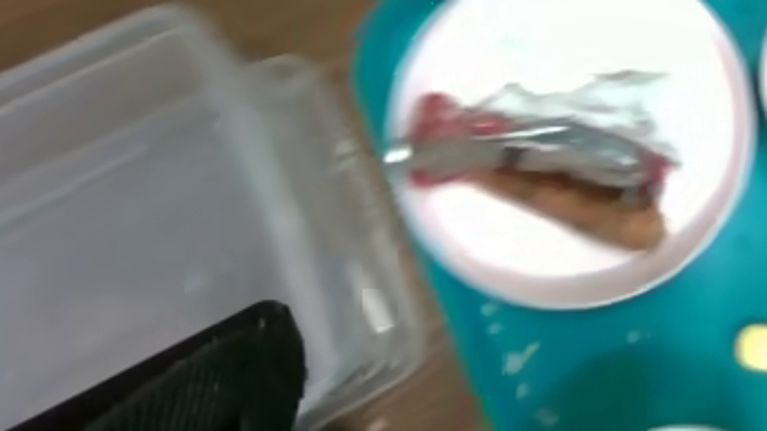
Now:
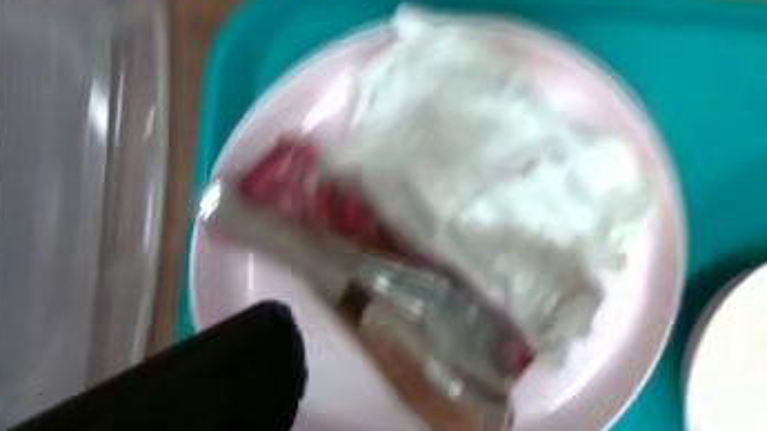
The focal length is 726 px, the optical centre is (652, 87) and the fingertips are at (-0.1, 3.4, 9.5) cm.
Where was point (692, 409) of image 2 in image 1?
out of view
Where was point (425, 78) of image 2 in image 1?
[494, 15]
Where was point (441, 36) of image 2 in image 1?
out of view
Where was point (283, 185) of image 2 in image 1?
[434, 124]
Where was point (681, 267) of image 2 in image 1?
[736, 60]
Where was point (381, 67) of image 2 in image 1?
[460, 21]
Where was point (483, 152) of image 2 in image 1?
[557, 45]
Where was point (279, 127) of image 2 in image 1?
[414, 93]
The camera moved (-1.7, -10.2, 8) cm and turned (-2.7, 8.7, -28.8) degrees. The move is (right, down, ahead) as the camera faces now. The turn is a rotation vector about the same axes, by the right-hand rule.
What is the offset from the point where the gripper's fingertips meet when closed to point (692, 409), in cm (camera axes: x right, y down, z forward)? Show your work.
Match in image 1: out of view, so can't triangulate
Estimated depth ≈ 27.7 cm
Right of the camera = (x − centre x) × depth ÷ focal length = (692 − 652) × 27.7 ÷ 726 = 1.5 cm
Down from the camera = (y − centre y) × depth ÷ focal length = (409 − 87) × 27.7 ÷ 726 = 12.3 cm
Offset = (right, down, depth) − fingertips = (1.5, 12.3, 27.7) − (-0.1, 3.4, 9.5) = (1.6, 8.9, 18.2) cm
Would the fingertips close on that exact spot? no
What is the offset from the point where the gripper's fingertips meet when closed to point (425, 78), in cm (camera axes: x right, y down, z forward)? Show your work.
Match in image 1: (494, 15)
Lens distortion: small
Corrected for the turn = (494, 15) rotated by (2.7, -8.7, 28.8) degrees = (443, -121)
Disparity in y = -121 − 78 = -199 px
Pixels from centre = -121 − 87 = -208 px
Depth = (focal length × move down − pixels from centre × move ahead) ÷ disparity = (726 × (-10.2) − (-208) × 8) ÷ (-199) = (-7405.2 − (-1664)) ÷ (-199) = -5741.2 ÷ (-199) = 28.9 cm
Right of the camera = (x − centre x) × depth ÷ focal length = (425 − 652) × 28.9 ÷ 726 = -9.0 cm
Down from the camera = (y − centre y) × depth ÷ focal length = (78 − 87) × 28.9 ÷ 726 = -0.4 cm
Offset = (right, down, depth) − fingertips = (-9.0, -0.4, 28.9) − (-0.1, 3.4, 9.5) = (-8.9, -3.8, 19.4) cm
Would the fingertips close on that exact spot? no
